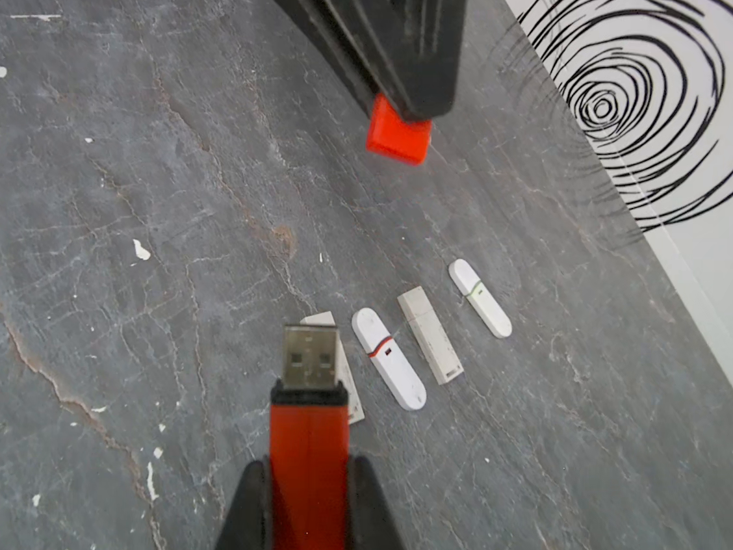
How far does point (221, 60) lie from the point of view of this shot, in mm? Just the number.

279

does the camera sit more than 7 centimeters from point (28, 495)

Yes.

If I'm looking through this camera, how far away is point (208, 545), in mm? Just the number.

186

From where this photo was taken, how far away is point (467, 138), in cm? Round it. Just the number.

41

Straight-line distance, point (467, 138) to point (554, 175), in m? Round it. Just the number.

0.12

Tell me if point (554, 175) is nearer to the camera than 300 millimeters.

No.

